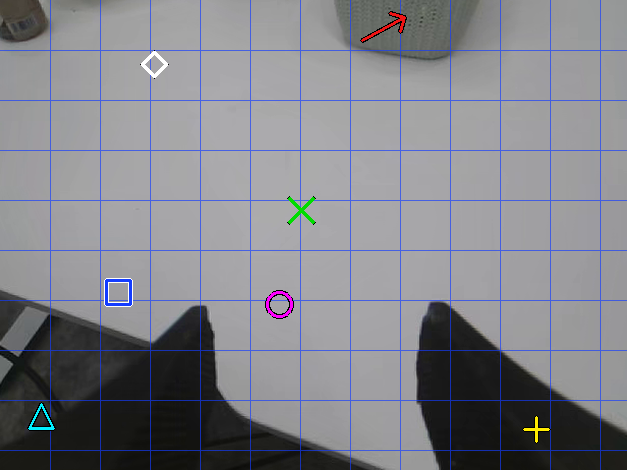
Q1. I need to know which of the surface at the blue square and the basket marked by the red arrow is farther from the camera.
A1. The basket marked by the red arrow.

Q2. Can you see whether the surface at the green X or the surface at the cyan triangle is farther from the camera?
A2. Probably the surface at the cyan triangle.

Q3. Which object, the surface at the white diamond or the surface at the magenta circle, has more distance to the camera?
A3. The surface at the white diamond is deeper.

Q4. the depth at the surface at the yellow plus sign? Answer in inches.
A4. About 2.7 in.

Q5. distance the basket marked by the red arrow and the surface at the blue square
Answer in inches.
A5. Looks like 13.9 in.

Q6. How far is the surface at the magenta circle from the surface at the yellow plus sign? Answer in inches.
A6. ~11.8 in

